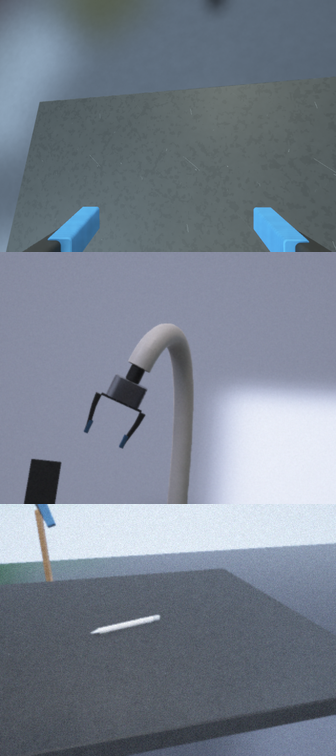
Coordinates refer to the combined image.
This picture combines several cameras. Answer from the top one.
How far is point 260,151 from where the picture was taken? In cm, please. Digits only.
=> 32.7
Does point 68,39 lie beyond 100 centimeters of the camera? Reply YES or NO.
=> YES
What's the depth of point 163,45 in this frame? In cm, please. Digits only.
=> 142.6
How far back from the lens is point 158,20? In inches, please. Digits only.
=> 58.9
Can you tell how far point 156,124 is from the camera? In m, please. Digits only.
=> 0.394
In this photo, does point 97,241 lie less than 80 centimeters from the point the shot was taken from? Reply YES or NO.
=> YES
